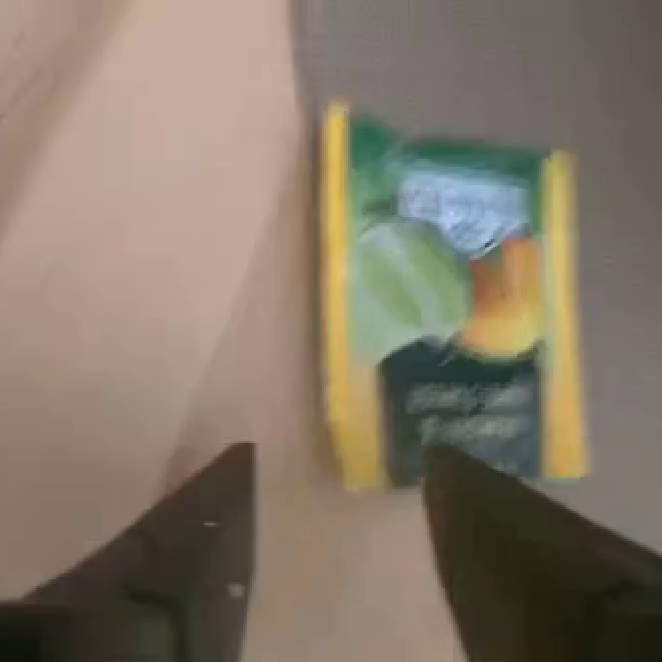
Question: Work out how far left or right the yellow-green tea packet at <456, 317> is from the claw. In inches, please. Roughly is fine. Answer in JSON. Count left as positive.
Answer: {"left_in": -1}

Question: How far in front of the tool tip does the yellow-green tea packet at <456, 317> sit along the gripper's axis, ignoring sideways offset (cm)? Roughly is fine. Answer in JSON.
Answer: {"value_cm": 3}

